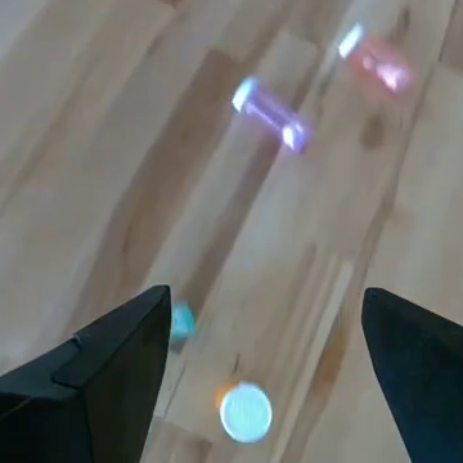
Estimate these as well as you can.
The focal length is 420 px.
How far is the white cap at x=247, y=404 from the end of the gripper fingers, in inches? 4.9 inches away.
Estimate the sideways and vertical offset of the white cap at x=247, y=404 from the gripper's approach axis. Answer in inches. You'd move 0.2 inches left and 3.9 inches down.
